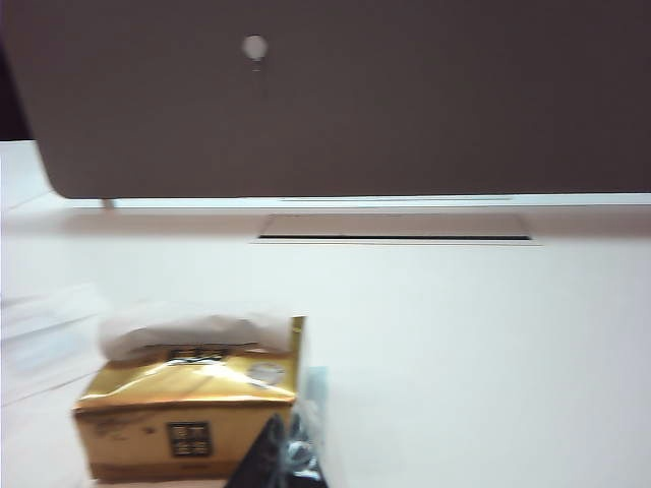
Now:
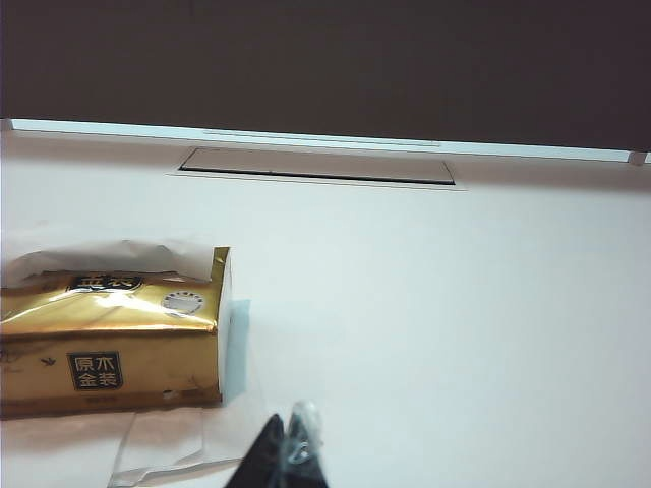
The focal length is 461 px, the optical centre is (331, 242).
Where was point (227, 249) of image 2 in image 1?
[303, 318]
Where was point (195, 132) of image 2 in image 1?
[273, 201]
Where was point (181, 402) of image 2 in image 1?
hidden
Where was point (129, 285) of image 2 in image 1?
[218, 357]
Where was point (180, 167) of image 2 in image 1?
[259, 235]
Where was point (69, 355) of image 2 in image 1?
[166, 424]
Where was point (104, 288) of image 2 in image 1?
[196, 360]
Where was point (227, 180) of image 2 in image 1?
[303, 245]
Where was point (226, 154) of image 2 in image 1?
[301, 219]
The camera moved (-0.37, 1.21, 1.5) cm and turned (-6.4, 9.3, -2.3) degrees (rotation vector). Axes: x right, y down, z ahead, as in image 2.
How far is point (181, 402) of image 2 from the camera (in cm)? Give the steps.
Match in image 1: hidden, so can't triangulate
Estimated depth ≈ 27.3 cm
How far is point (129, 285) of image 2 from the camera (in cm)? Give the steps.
Match in image 1: (218, 357)
Lens distortion: small
With the camera's turn undone = (218, 357) rotated by (6.4, -9.3, 2.3) degrees = (134, 302)
Shift in y = 302 - 285 = 17 px
Pixels from centre = 302 - 242 = 60 px
Depth = (focal length · move down - pixels from centre · move ahead) / shift = (461 · 1.21 - 60 · 1.5) / 17 = (557.81 - 90) / 17 = 467.81 / 17 = 27.5 cm
